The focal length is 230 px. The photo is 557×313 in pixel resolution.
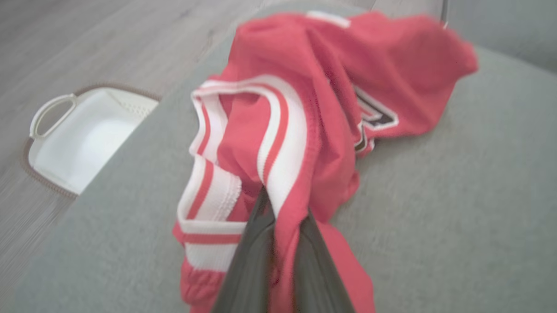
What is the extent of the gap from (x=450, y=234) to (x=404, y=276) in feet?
0.12

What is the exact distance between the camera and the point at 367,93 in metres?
0.14

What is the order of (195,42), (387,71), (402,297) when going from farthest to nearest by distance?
(195,42)
(387,71)
(402,297)

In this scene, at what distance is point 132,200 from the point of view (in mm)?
143

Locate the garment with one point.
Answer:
[335, 83]

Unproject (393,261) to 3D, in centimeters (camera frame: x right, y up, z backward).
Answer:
(6.1, -5.6, -11.6)

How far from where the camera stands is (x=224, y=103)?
145 millimetres

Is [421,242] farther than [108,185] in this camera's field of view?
No

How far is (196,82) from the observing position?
0.19 meters

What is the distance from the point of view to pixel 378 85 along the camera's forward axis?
14.0cm

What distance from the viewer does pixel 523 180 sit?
135 millimetres

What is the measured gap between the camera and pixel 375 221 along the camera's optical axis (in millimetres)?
125

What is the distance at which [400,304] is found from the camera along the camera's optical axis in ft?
0.35

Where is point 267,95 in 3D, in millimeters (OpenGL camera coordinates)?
(-5, 31, -114)

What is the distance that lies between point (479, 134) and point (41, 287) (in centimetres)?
29.6

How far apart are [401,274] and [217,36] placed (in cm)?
89.4

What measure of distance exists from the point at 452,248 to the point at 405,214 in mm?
30

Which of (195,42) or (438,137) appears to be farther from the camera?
(195,42)
